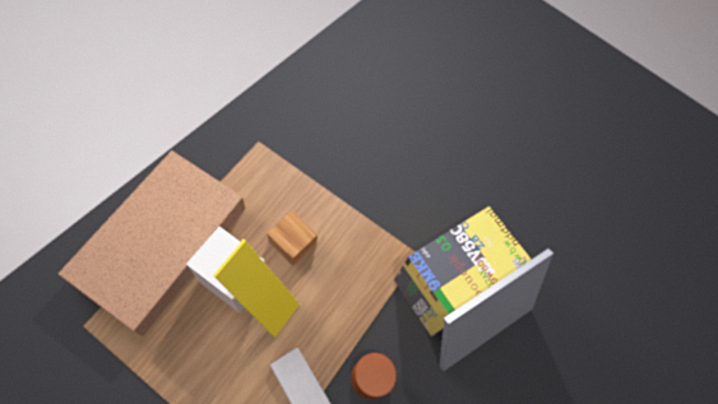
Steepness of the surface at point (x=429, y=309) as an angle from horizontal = 90°
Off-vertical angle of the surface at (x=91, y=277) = 90°
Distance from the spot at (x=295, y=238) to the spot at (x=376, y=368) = 7 inches
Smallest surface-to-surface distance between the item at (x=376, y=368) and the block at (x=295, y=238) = 6 inches
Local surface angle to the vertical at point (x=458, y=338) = 18°
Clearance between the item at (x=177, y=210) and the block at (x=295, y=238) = 2 inches
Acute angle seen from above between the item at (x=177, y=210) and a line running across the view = 58°
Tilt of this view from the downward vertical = 24°
